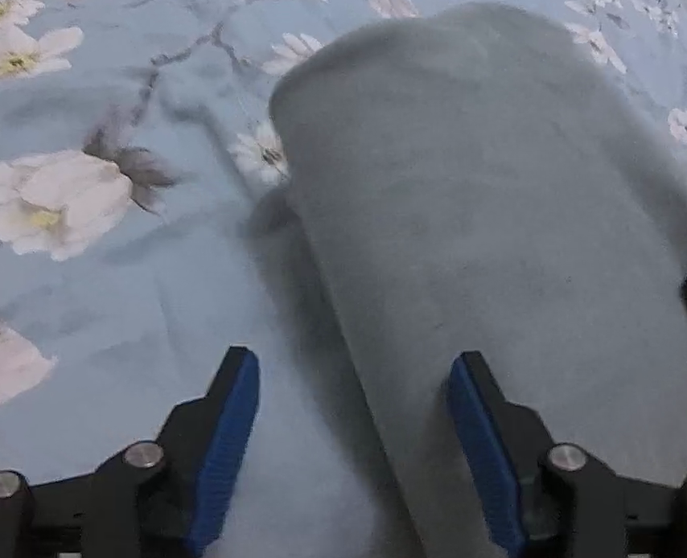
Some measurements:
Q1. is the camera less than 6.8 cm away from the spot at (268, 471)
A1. No

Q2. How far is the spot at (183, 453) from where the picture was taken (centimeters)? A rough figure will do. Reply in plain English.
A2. The depth of the spot at (183, 453) is 8 cm.

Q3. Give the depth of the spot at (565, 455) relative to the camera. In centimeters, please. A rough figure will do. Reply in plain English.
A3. The spot at (565, 455) lies at roughly 8 cm from the camera.

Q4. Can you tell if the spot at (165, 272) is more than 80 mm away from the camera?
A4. Yes

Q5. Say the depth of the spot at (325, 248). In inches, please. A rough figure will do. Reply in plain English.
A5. Seen from the camera, the spot at (325, 248) lies at a depth of 6 in.

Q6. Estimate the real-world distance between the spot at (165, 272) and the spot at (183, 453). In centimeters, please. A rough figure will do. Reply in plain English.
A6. Going straight from the spot at (165, 272) to the spot at (183, 453) covers 10 cm.

